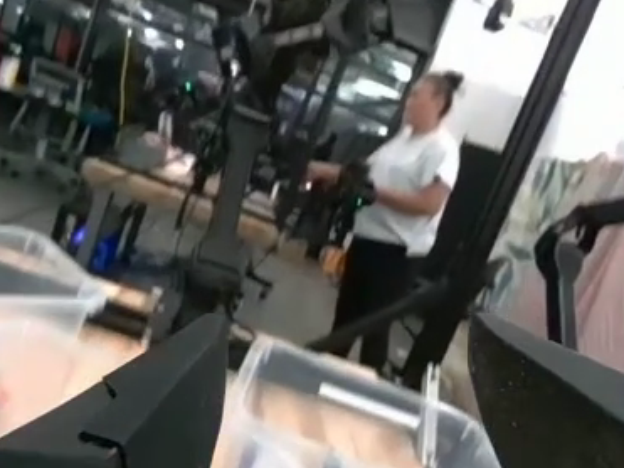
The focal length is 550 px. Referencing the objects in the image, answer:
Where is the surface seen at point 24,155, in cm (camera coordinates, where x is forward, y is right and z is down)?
(477.7, -256.4, -69.6)

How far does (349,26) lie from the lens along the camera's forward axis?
52.3 centimetres

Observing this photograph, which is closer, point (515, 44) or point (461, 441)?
point (461, 441)

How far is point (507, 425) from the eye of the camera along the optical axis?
0.293ft

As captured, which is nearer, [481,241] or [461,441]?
[461,441]

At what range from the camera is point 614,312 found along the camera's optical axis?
2.78 m

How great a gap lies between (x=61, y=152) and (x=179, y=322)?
4535 millimetres

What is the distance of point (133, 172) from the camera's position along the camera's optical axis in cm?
229.7

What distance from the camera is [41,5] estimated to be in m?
4.54

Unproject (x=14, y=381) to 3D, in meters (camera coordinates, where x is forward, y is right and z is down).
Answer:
(0.418, -0.235, 0.116)

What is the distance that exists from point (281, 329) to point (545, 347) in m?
3.65

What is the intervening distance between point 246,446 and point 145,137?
8.767ft

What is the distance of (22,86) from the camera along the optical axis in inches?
180.55

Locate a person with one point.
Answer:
[402, 212]

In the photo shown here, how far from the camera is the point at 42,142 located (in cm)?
473.3

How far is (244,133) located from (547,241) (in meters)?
0.60

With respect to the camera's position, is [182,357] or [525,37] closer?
[182,357]

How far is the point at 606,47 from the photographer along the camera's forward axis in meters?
4.26
